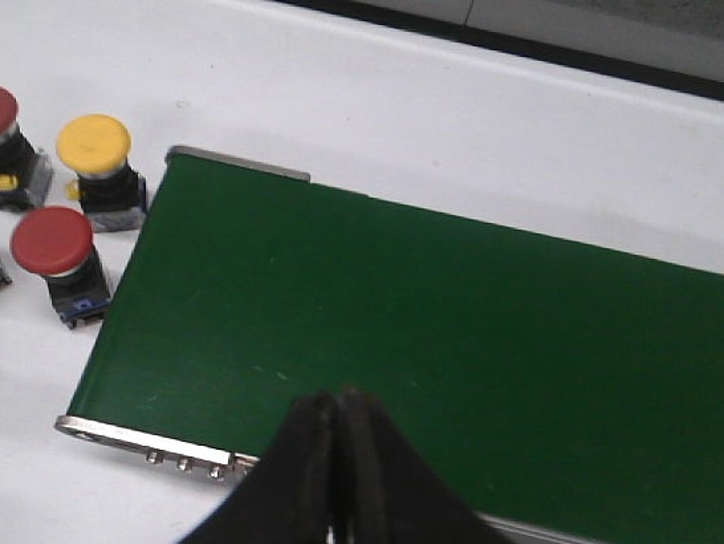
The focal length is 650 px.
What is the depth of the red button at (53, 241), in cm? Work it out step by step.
Physical size ≈ 3.7 cm
Edges: (11, 241), (92, 241)
Apparent size = 92 - 11 = 81 px
Depth = focal length · physical size / apparent size = 650 · 3.7 / 81 = 29.7 cm
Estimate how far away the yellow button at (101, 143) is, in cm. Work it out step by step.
Physical size ≈ 3.7 cm
Edges: (57, 143), (130, 143)
Apparent size = 130 - 57 = 73 px
Depth = focal length · physical size / apparent size = 650 · 3.7 / 73 = 32.9 cm
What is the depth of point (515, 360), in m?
0.317
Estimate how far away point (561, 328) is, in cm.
32.6
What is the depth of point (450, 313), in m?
0.325
